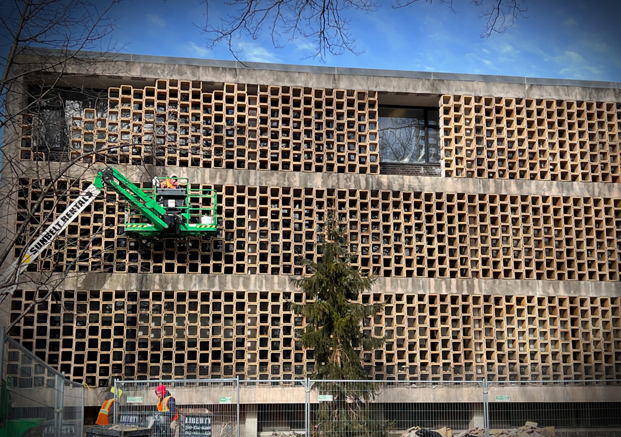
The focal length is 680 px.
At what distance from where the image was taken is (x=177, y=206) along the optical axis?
2216 cm

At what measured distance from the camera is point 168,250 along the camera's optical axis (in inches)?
904

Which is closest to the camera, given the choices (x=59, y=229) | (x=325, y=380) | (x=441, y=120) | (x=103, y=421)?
(x=325, y=380)

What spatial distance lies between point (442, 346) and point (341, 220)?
18.3 ft

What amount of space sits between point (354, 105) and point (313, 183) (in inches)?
133

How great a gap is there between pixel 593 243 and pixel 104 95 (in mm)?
18760

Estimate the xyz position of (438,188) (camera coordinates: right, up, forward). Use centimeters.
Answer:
(462, 109, 2480)

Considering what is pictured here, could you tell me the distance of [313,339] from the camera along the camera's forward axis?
16.6 m

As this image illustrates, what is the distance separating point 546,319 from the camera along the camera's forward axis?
79.7 ft

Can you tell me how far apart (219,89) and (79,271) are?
318 inches

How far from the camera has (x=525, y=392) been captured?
76.1 ft

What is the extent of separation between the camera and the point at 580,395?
23.7 meters

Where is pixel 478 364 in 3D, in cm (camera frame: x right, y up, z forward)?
(581, -504, 2369)

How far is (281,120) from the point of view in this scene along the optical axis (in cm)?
2461

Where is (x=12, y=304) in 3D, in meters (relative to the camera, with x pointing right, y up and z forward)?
(-9.57, -2.76, 22.00)

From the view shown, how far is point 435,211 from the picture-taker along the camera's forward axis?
80.7ft

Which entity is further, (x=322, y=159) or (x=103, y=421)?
(x=322, y=159)

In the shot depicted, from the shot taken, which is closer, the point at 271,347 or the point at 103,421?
the point at 103,421

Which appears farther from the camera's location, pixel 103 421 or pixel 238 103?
pixel 238 103

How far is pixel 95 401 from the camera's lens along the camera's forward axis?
21.4m

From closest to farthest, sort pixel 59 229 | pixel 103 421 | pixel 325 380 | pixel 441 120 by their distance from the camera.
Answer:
pixel 325 380
pixel 103 421
pixel 59 229
pixel 441 120

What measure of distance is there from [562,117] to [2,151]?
23.0 m

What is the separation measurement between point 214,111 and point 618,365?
669 inches
